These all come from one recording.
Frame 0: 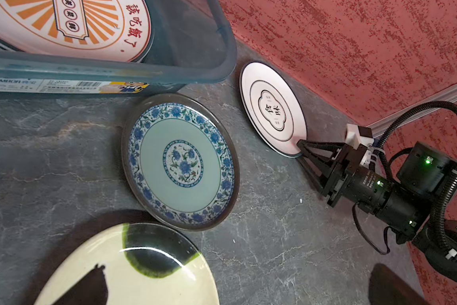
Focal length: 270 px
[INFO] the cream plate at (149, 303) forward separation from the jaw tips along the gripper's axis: 7.9 cm.
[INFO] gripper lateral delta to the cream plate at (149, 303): Left by 7.3 cm.
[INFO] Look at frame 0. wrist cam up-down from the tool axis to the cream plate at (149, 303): Down by 13.7 cm.
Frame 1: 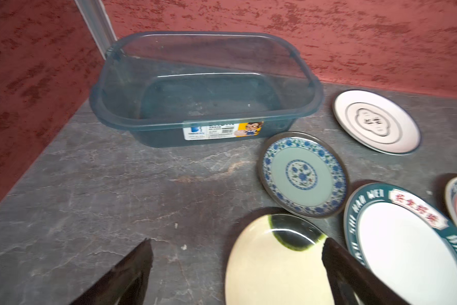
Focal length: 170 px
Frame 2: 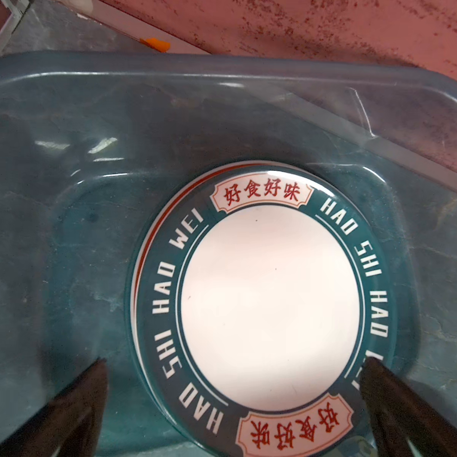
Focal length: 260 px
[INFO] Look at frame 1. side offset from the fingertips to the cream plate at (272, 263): Right by 4.7 cm.
